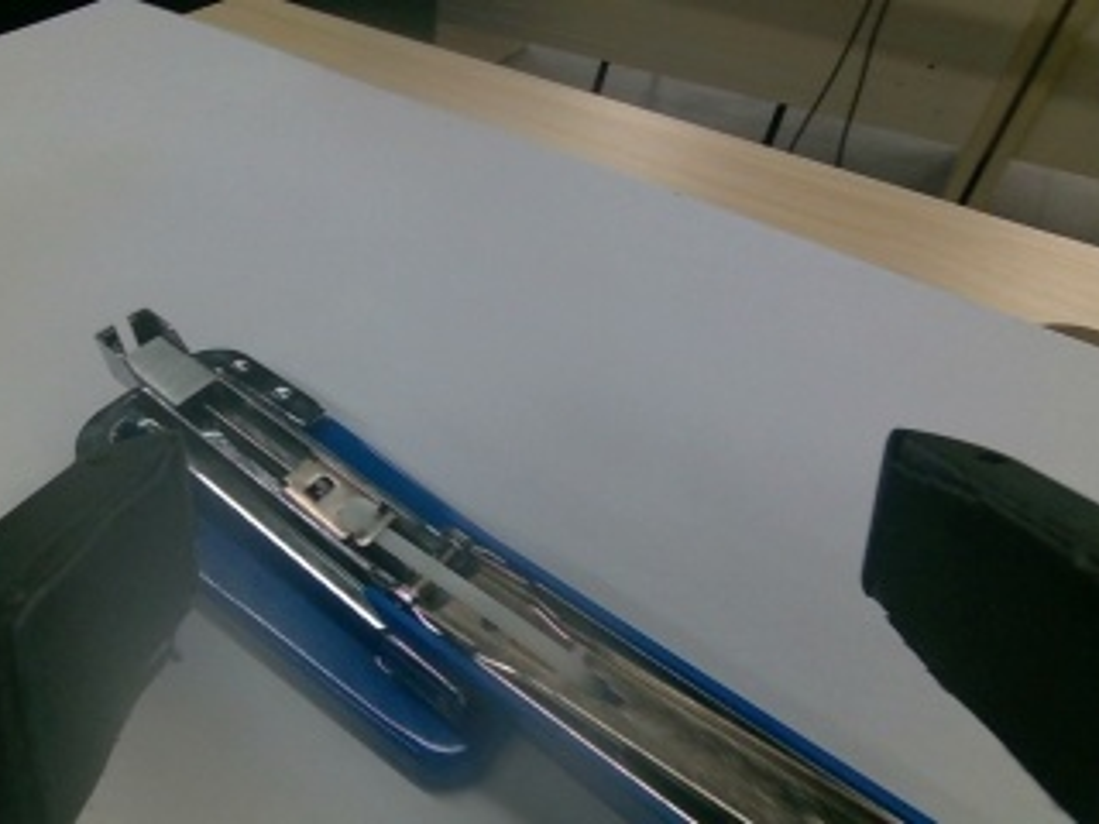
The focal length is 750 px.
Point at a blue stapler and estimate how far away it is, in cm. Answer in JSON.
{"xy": [434, 640], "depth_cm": 13.7}
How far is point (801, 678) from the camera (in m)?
0.160
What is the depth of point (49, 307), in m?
0.253
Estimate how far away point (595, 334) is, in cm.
23.8
